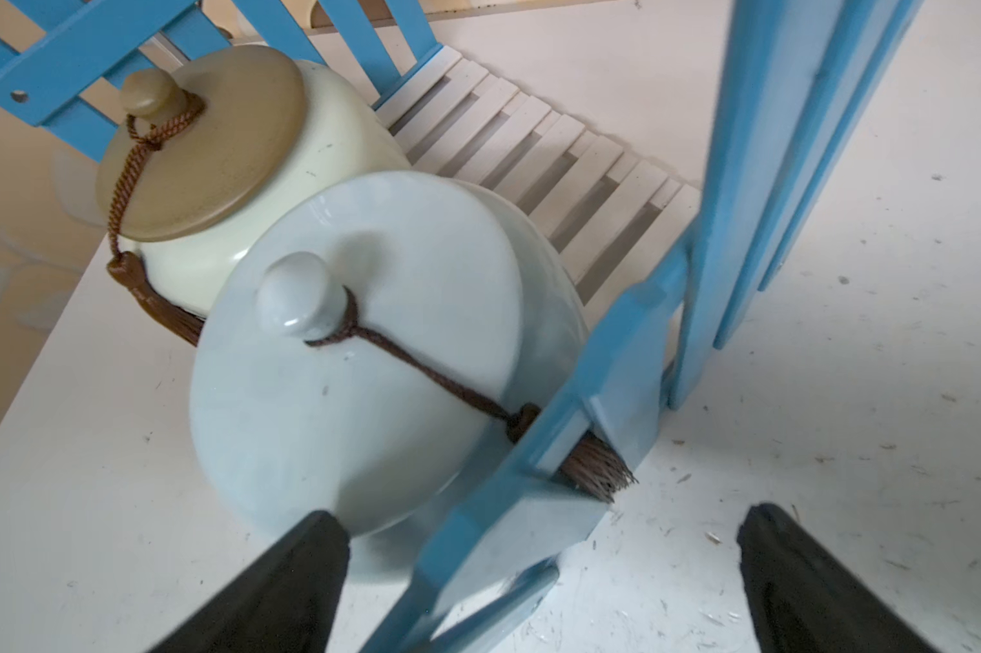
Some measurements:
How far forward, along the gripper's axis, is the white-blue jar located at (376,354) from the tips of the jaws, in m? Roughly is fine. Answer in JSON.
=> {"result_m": 0.03}
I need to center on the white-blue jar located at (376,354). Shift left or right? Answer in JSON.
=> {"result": "left"}
